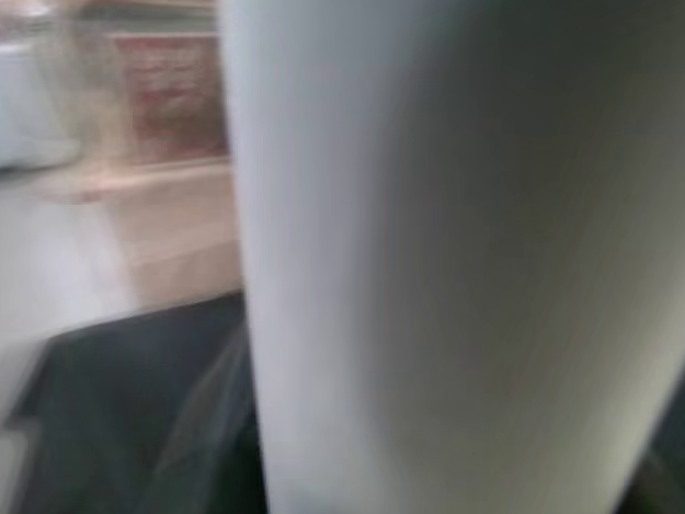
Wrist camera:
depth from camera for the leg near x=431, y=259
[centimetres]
That's 4.9 cm.
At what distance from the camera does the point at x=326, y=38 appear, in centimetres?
It's about 3.8 cm away.
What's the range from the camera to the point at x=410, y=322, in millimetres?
About 51 mm from the camera.
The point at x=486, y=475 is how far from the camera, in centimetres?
6.3 cm.
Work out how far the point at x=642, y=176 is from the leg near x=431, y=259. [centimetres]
My estimate is 2.1 cm.
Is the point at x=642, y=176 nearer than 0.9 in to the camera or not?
No.
